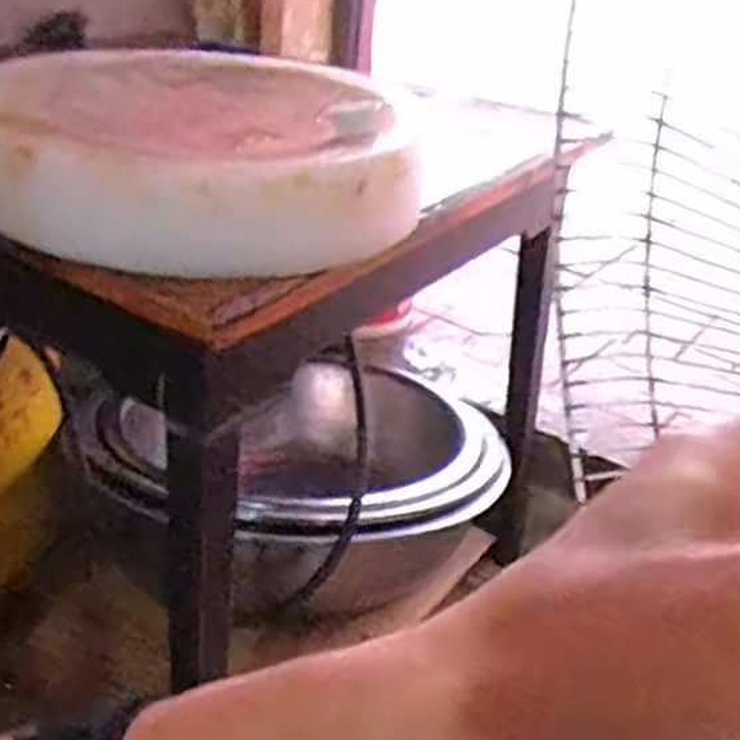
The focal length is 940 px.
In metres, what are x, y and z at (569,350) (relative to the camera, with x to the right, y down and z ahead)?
(0.086, -0.008, 0.409)

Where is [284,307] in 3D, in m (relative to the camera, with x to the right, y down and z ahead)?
(-0.067, -0.049, 0.736)

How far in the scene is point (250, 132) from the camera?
80.9 cm

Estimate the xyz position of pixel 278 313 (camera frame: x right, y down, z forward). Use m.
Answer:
(-0.072, -0.045, 0.734)

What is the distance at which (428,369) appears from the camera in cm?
160.4

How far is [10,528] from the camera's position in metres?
1.252

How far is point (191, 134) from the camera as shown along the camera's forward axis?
761 millimetres

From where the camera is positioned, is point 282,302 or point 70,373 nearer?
point 282,302

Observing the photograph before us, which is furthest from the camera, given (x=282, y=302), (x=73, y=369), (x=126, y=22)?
(x=126, y=22)

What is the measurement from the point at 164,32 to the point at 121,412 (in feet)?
2.162

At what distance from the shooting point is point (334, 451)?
155.7 cm

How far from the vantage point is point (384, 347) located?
1.677 m

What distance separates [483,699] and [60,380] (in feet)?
3.526

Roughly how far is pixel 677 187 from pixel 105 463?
104.1 cm

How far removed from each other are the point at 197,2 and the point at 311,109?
756mm

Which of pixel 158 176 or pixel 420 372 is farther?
pixel 420 372

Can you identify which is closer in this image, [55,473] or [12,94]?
[12,94]

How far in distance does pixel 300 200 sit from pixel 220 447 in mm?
229

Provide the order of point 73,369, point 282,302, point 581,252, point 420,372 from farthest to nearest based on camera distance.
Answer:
point 420,372
point 73,369
point 282,302
point 581,252

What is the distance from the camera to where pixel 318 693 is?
0.691ft

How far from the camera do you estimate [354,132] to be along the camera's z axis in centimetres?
77.9

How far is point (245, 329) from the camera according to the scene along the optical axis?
0.701 m

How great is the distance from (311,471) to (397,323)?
325 mm
